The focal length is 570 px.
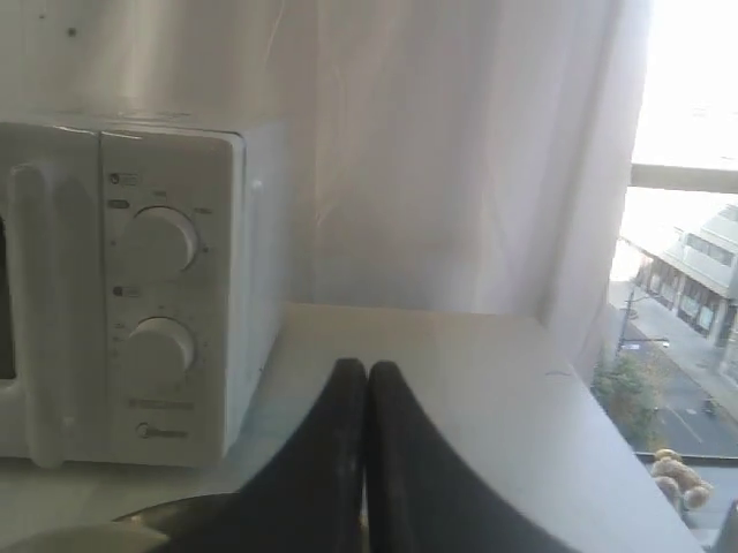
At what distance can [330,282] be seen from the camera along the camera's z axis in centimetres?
75.6

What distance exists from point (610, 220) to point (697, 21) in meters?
0.250

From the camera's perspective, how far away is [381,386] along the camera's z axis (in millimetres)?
102

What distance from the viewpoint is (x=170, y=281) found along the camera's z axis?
34.5 centimetres

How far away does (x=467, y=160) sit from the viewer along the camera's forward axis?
71.0cm

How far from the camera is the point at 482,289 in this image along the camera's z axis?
764mm

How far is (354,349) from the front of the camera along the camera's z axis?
60.1cm

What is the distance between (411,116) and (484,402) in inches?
13.91

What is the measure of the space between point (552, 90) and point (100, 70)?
531mm

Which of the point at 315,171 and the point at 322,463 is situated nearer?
the point at 322,463

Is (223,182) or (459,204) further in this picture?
(459,204)

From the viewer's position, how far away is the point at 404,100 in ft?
2.242

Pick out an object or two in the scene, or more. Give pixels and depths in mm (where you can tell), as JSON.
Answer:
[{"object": "white curtain", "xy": [461, 151], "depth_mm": 706}, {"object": "bright window", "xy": [686, 230]}]

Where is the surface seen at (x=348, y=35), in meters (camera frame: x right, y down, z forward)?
(-0.022, -0.248, 0.656)

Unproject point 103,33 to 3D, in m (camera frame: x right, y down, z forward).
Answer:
(-0.299, -0.246, 0.650)

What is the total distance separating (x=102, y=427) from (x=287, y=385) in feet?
0.585

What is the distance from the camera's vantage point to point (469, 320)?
0.691 meters

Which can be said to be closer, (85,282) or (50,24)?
(85,282)
